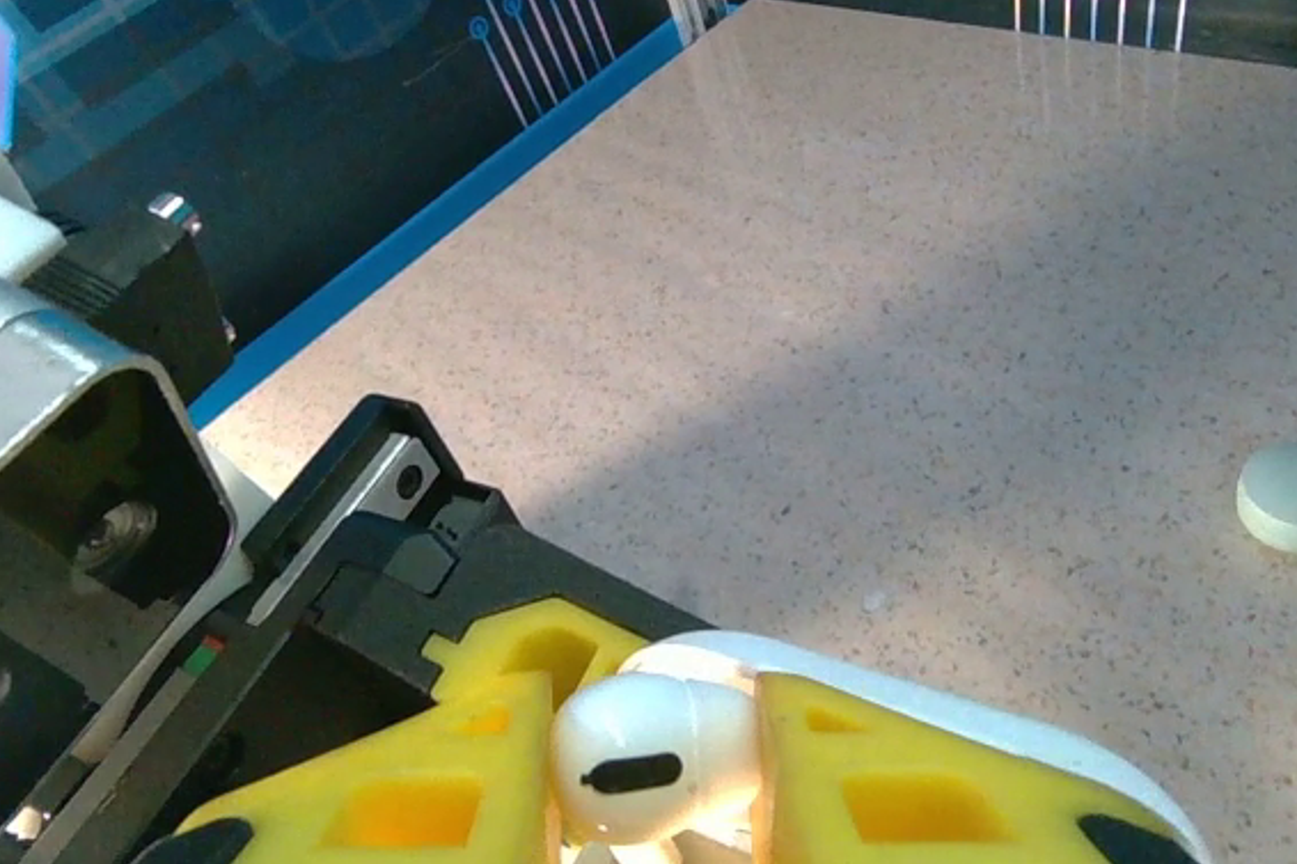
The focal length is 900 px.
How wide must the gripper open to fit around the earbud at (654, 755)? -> 0.019 m
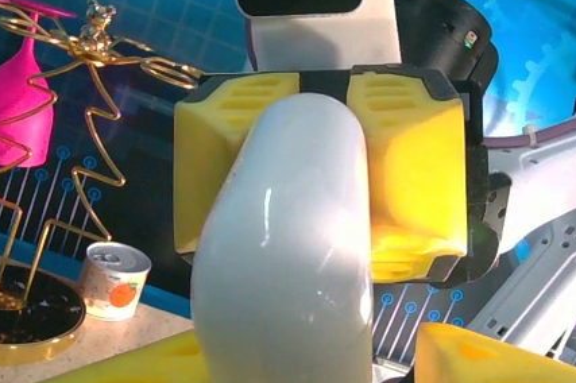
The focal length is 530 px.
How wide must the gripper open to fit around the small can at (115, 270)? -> 0.068 m
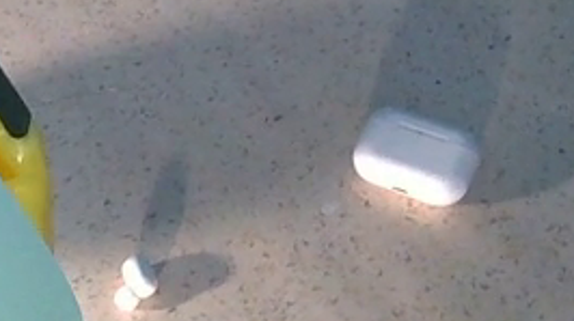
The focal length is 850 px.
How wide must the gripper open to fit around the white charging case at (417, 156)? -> 0.039 m
